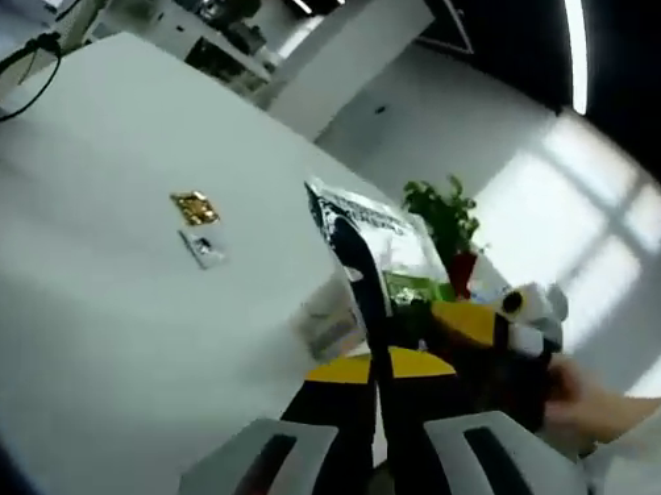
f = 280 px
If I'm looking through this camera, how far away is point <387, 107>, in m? Maybe 3.26 m.
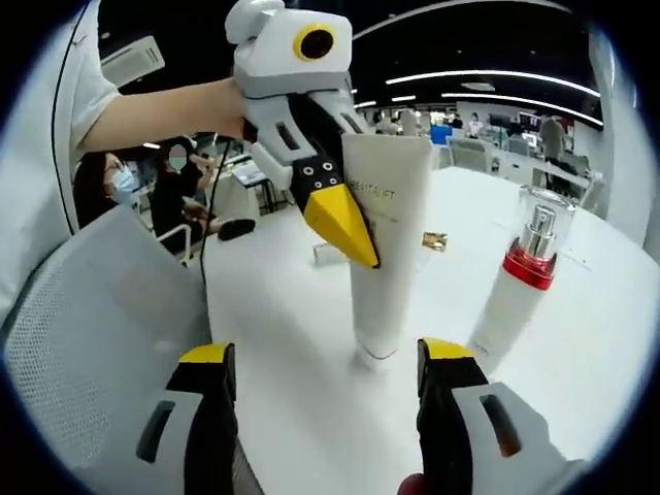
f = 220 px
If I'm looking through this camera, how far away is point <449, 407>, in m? Maybe 0.05 m.
